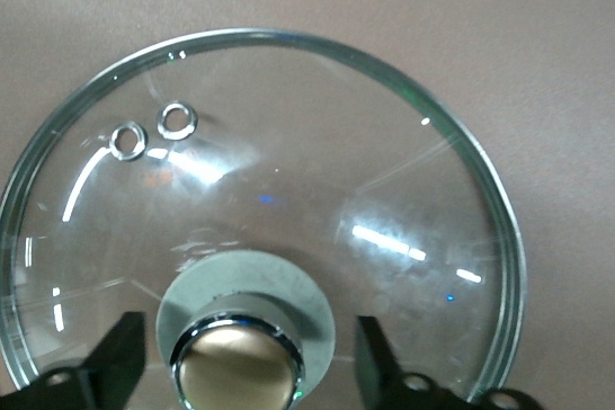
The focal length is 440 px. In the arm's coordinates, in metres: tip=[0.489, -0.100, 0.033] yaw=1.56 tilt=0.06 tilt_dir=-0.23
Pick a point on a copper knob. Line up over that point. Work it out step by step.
Copper knob: pixel (238, 377)
Where the gripper would land: (249, 345)
Error right in the image ≈ -0.002 m
Error up in the image ≈ -0.001 m
Image right, in the arm's axes = (cos(yaw), sin(yaw)) = (cos(1.56), sin(1.56)) = (0.011, 1.000)
Image up, in the arm's axes = (-sin(yaw), cos(yaw)) = (-1.000, 0.011)
Move = error right · image right + error up · image up = -0.002 · (0.011, 1.000) + (-0.001) · (-1.000, 0.011) = (0.001, -0.002) m
Target = tip + move = (0.489, -0.100) + (0.001, -0.002) = (0.490, -0.102) m
Distance to move = √(0.001² + (-0.002)²) = 0.002 m
Already lined up (within 0.02 m)? 0.002 < 0.02, so yes
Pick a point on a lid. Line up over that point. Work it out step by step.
Lid: pixel (251, 176)
Where the gripper would land: (249, 345)
Error right in the image ≈ 0.000 m
Error up in the image ≈ 0.059 m
Image right, in the arm's axes = (cos(yaw), sin(yaw)) = (cos(1.56), sin(1.56)) = (0.011, 1.000)
Image up, in the arm's axes = (-sin(yaw), cos(yaw)) = (-1.000, 0.011)
Move = error right · image right + error up · image up = 0.000 · (0.011, 1.000) + 0.059 · (-1.000, 0.011) = (-0.059, 0.001) m
Target = tip + move = (0.489, -0.100) + (-0.059, 0.001) = (0.430, -0.099) m
Distance to move = √((-0.059)² + 0.001²) = 0.059 m
Already lined up (within 0.02 m)? 0.059 ≥ 0.02, so no
